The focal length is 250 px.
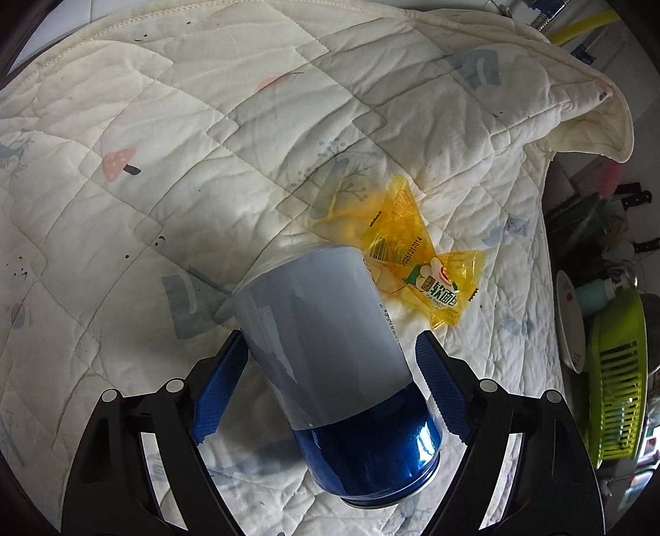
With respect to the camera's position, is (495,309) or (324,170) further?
(495,309)

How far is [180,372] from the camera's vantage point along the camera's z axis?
0.105 metres

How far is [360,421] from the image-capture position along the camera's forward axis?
72 mm

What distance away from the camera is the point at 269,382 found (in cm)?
8.8

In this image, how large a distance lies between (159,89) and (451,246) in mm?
260

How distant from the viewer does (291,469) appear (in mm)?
104

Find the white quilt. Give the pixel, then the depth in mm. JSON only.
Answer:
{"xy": [164, 205], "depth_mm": 128}

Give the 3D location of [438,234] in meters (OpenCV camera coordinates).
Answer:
(0.095, -0.028, 0.213)

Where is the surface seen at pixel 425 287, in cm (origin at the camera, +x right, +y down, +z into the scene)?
(5.5, 1.2, 14.4)

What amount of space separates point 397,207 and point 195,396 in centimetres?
14.6

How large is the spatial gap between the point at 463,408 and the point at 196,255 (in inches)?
5.76

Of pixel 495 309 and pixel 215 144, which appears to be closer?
pixel 215 144

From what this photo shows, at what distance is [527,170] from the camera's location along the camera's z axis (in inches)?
8.55

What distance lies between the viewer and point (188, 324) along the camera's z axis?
0.116m

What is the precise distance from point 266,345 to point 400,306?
111mm

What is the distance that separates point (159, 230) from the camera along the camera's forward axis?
12.4 centimetres

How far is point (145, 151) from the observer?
118 millimetres

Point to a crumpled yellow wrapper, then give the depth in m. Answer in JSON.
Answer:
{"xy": [417, 264], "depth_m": 0.145}

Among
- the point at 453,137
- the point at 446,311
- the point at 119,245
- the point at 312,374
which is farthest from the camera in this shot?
the point at 446,311
